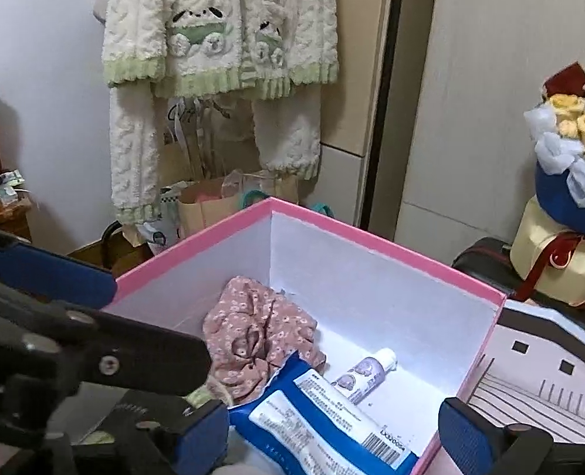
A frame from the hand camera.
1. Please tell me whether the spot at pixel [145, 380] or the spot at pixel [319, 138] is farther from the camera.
the spot at pixel [319, 138]
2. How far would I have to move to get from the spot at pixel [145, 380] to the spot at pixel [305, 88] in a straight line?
111.8 cm
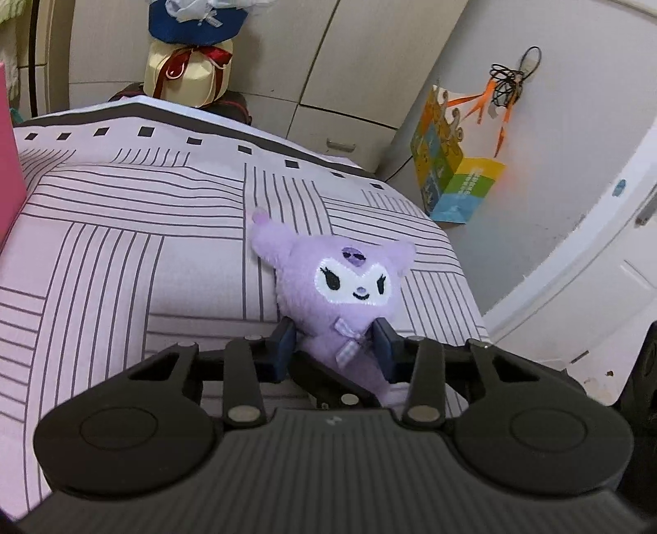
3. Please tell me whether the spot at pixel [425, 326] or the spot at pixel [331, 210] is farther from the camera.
the spot at pixel [331, 210]
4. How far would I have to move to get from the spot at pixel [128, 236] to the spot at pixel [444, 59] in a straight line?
97.9 cm
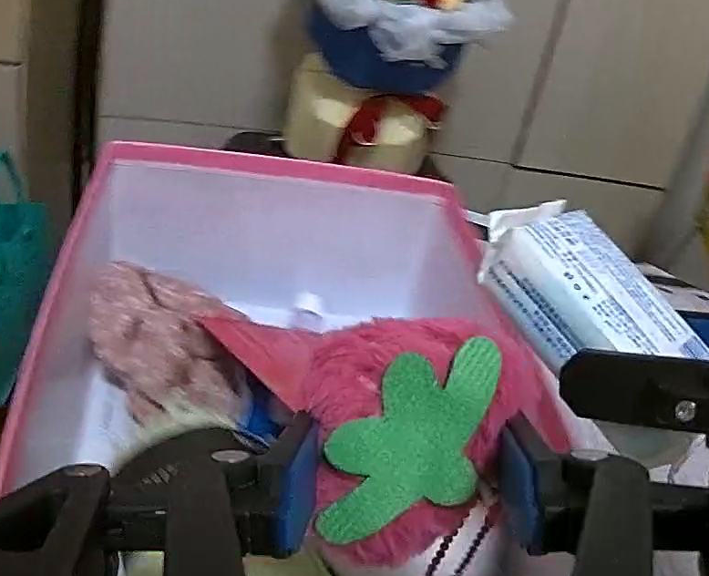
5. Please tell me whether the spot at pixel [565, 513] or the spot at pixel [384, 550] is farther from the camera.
the spot at pixel [384, 550]
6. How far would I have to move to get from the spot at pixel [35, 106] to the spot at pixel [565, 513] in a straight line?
125.5 cm
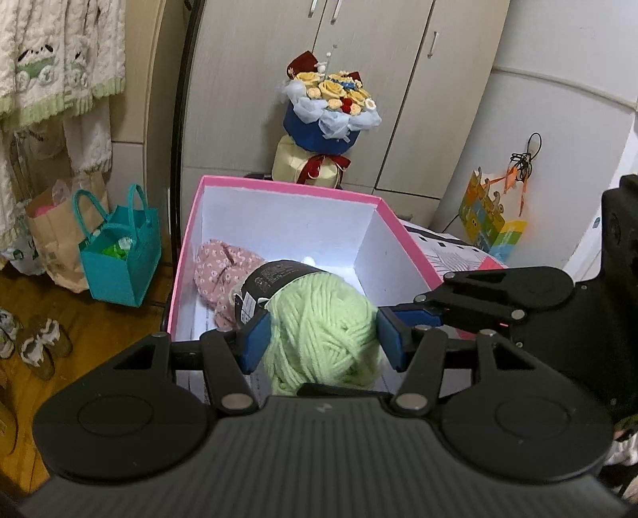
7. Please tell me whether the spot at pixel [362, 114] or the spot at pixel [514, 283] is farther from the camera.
the spot at pixel [362, 114]
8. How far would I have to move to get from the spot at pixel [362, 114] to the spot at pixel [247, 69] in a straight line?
39.4 cm
